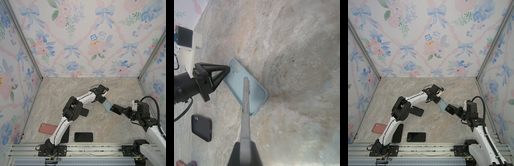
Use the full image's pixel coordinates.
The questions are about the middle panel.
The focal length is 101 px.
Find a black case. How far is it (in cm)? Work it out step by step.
Location: (201, 127)
Opposite edges: (201, 138), (202, 116)
Span in the image = √((202 − 201)² + (138 − 116)²) = 22 px
Actual span ≈ 8.4 cm
Distance = focal length × actual span / span in the image = 101 × 8.4 / 22 = 38.6 cm
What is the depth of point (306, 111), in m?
0.17
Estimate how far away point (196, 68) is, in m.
0.24
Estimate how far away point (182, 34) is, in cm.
19.0
